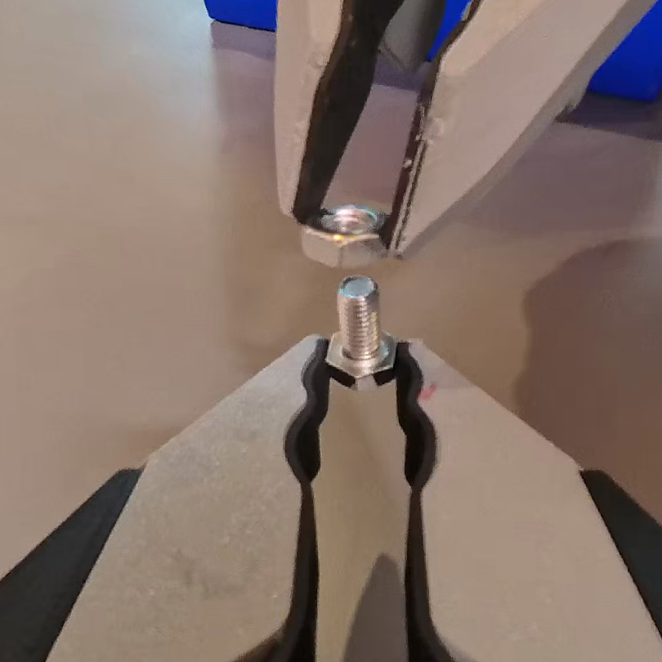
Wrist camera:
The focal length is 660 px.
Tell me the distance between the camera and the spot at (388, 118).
345 mm.
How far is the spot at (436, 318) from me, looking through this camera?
247 mm.
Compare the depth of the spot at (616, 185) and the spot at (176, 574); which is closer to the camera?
The spot at (176, 574).
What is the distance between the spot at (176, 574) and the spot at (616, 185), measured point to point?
281 mm.
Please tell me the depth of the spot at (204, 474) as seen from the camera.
93 mm.
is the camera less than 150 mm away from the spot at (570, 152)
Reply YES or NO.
NO.
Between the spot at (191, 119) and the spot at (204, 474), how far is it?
293 mm.
